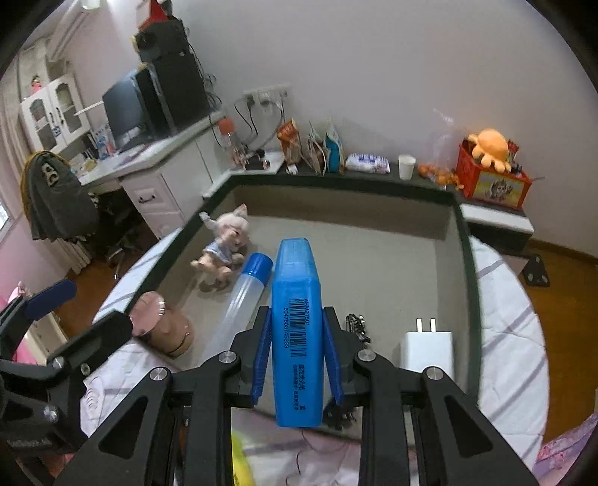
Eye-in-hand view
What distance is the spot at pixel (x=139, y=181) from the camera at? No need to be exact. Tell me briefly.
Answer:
Depth: 743 mm.
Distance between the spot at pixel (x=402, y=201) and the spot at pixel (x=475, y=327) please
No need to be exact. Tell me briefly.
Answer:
Close to 155 mm.
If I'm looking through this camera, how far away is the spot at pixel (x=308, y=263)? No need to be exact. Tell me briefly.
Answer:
It's 123 mm away.
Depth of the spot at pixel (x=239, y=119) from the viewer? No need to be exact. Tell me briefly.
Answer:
Estimated at 984 mm.
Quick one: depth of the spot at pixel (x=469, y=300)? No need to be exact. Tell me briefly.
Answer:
Depth: 133 mm.
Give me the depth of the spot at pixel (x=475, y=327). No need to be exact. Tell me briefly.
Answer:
114 mm from the camera.
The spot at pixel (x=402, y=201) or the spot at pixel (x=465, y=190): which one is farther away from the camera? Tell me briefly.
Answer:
I think the spot at pixel (x=465, y=190).
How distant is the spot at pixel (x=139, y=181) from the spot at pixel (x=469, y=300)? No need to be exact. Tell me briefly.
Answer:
Best guess: 1028 mm.
